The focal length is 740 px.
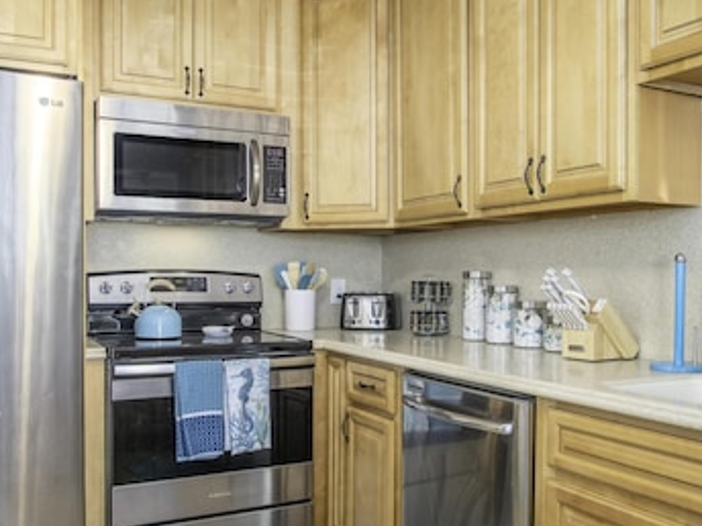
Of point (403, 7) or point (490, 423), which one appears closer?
point (490, 423)

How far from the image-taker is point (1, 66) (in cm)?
239

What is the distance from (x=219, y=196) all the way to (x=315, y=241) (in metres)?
0.66

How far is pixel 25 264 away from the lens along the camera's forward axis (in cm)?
225

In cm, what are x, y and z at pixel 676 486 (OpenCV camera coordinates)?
(65, 45, 145)

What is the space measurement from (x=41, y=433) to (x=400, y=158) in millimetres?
1692

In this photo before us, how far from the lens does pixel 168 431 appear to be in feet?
8.37

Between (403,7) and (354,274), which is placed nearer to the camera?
(403,7)

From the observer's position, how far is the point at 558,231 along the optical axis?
2632mm

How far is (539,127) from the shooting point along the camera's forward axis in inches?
90.1

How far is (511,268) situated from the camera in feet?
9.34

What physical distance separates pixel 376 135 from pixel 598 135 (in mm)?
1217

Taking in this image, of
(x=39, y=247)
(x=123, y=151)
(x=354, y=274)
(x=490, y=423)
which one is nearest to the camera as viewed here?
(x=490, y=423)

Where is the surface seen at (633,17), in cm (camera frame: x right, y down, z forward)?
(75, -65, 198)

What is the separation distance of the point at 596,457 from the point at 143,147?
2.02 meters

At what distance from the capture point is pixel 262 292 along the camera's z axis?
133 inches

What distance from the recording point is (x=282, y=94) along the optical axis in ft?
10.3

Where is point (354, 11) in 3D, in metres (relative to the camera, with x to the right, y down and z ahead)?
(0.01, -1.06, 3.15)

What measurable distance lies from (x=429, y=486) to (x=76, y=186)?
1.44 m

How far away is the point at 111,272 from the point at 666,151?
2.17 meters

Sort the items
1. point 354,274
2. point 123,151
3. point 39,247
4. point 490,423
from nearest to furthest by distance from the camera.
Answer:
point 490,423 < point 39,247 < point 123,151 < point 354,274

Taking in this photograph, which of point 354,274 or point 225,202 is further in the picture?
point 354,274

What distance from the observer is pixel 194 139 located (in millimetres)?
2942
